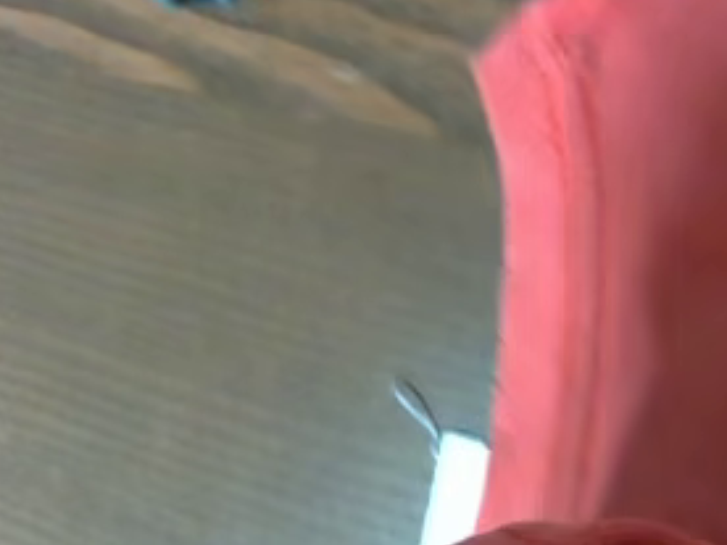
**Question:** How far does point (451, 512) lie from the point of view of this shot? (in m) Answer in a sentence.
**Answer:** From the viewpoint of this photo, point (451, 512) is 0.184 m away.

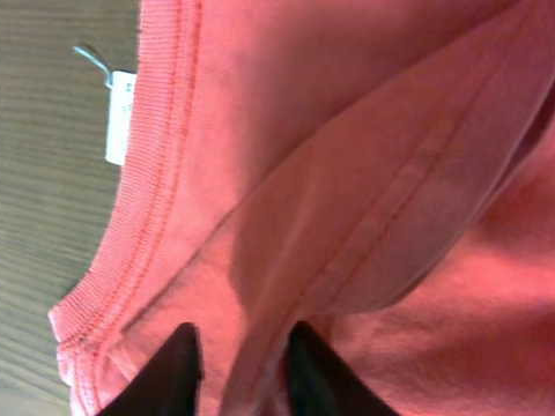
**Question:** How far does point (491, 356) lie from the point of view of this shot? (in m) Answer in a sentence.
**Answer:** From the viewpoint of this photo, point (491, 356) is 0.116 m away.

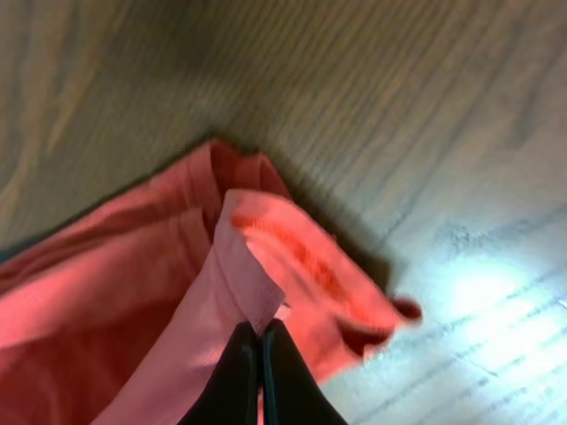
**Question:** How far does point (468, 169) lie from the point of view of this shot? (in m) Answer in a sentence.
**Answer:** From the viewpoint of this photo, point (468, 169) is 0.178 m away.

